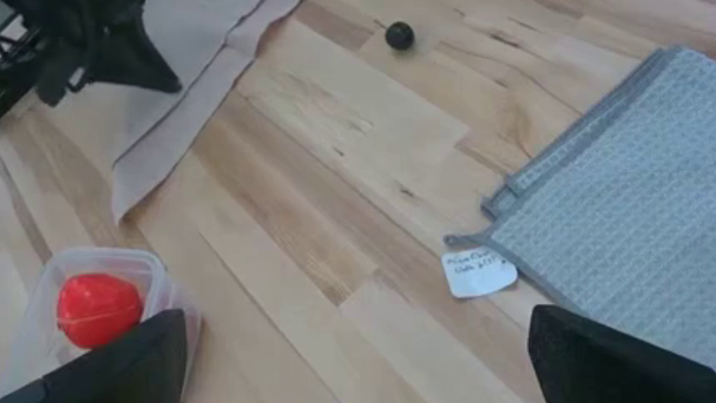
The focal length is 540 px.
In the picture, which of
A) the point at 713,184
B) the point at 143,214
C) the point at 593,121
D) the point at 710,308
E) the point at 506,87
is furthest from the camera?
the point at 143,214

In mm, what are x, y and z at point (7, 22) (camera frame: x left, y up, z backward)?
(525, 270, -779)

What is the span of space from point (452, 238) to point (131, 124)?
381 mm

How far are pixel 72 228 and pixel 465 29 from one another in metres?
0.440

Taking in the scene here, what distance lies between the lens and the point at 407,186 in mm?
445

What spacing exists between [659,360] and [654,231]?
0.312 m

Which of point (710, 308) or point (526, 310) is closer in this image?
point (710, 308)

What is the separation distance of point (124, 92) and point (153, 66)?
0.344ft

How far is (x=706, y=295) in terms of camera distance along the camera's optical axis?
0.333 meters

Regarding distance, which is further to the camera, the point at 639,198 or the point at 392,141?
the point at 392,141

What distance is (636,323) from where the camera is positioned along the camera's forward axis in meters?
0.338

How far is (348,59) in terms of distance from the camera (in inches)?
20.96

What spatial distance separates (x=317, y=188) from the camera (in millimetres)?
473

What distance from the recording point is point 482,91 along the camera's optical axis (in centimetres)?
46.5

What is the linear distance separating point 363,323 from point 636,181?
0.209m

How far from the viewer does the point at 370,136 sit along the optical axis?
48.1cm

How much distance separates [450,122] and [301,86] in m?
0.158

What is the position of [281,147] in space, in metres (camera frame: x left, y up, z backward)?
(0.072, 0.050, -0.507)

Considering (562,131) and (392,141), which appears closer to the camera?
(562,131)

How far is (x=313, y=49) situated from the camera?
554mm

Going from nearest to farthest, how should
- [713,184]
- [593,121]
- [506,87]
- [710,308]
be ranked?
[710,308]
[713,184]
[593,121]
[506,87]

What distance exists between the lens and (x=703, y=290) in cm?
33.5

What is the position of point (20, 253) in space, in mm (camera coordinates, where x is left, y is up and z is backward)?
(371, -56, -560)
